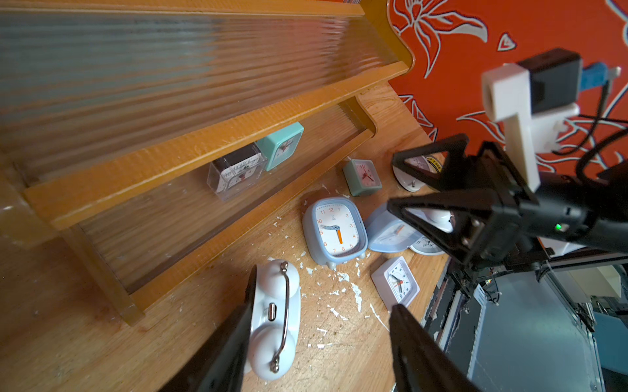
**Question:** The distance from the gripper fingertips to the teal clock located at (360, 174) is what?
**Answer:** roughly 13.4 in

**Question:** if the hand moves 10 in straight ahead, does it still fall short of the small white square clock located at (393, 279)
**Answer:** no

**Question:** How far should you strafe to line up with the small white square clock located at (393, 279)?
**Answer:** 4.8 in to the right

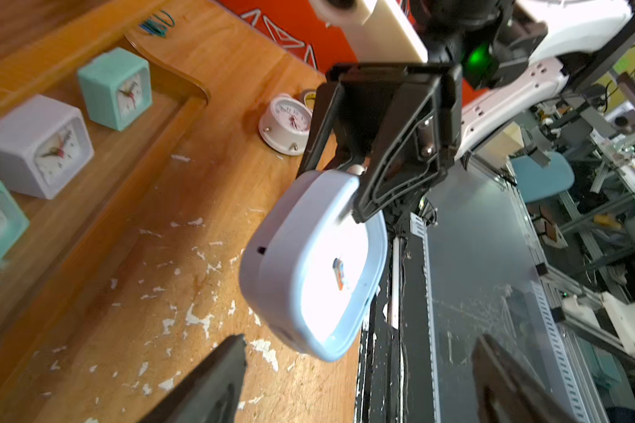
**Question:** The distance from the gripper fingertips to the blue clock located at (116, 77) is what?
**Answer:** roughly 13.4 in

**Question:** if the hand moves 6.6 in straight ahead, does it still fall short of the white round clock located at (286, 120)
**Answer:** yes

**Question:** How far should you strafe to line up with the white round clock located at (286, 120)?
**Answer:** 4.3 in to the left

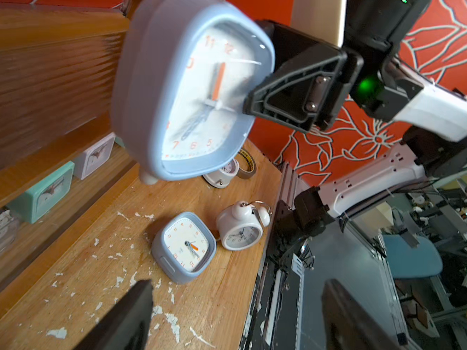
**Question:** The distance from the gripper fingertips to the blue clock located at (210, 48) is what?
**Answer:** roughly 4.4 in

